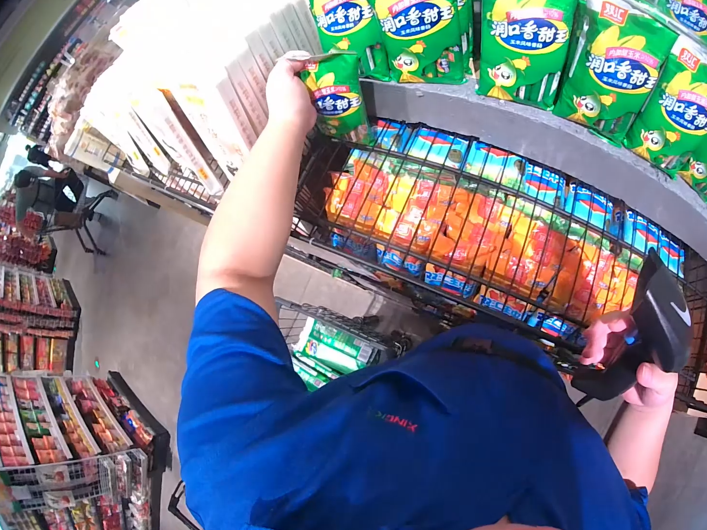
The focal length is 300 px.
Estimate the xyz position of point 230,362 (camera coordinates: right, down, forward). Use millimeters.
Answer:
(-95, 73, 206)

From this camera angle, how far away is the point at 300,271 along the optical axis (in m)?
1.53

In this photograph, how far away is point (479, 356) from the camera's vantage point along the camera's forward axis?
0.32 meters

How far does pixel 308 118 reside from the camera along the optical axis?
1.107 feet

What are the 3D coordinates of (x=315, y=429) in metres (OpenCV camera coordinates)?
(-0.028, 0.113, 0.181)

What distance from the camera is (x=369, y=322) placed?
128.8 centimetres

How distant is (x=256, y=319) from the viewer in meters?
0.25

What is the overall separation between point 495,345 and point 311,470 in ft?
0.93

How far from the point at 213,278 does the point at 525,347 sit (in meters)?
0.38

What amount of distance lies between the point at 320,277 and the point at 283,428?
53.87 inches

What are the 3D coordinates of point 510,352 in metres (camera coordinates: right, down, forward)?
(0.195, 0.108, 0.321)

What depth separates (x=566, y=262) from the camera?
0.40 metres

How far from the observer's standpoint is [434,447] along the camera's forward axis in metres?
0.18

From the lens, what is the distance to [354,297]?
4.788 feet

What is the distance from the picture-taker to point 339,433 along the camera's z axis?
0.18 metres
